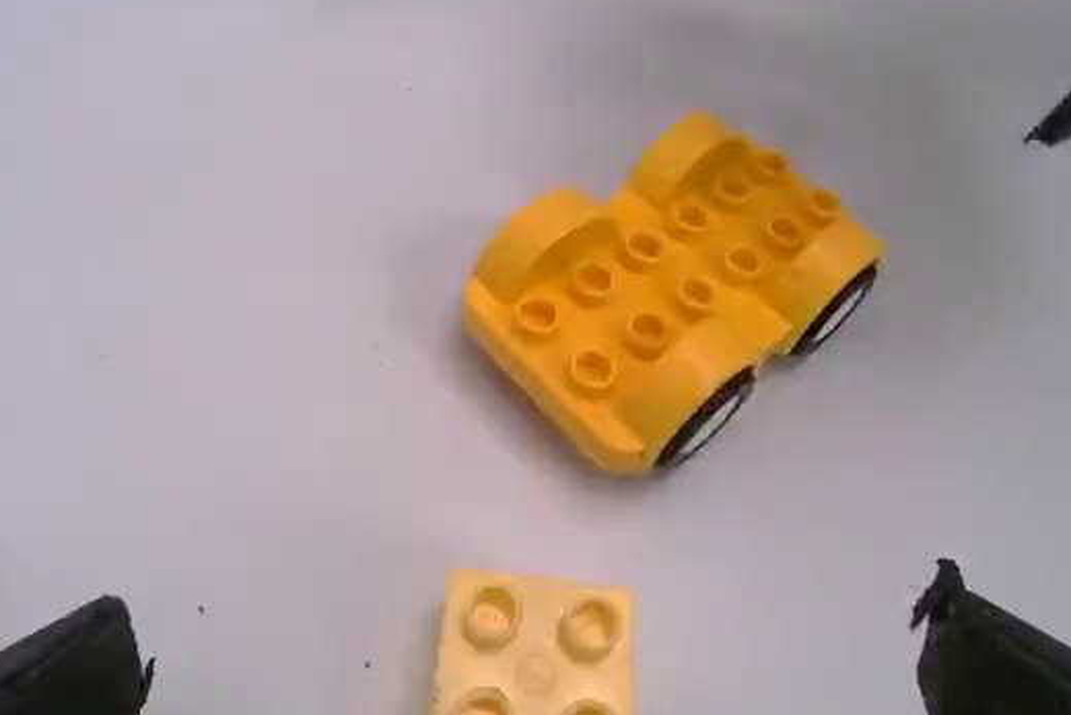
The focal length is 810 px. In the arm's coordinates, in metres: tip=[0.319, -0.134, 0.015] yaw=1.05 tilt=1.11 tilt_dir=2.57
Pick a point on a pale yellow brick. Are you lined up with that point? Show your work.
Pale yellow brick: at (532, 678)
Where the gripper would land if it went straight down: (513, 708)
Offset right in the picture ≈ 0.003 m
Offset up in the picture ≈ 0.005 m
Picture right, in the arm's axes = (cos(yaw), sin(yaw)) = (cos(1.05), sin(1.05)) = (0.498, 0.867)
Picture up, in the arm's axes = (-sin(yaw), cos(yaw)) = (-0.867, 0.498)
Move = offset right × picture right + offset up × picture up = 0.003 × (0.498, 0.867) + 0.005 × (-0.867, 0.498) = (-0.003, 0.005) m
New position = tip + move = (0.319, -0.134) + (-0.003, 0.005) = (0.316, -0.129) m
Length of the move = √((-0.003)² + 0.005²) = 0.006 m
Lined up (within 0.02 m)? 0.006 < 0.02, so yes
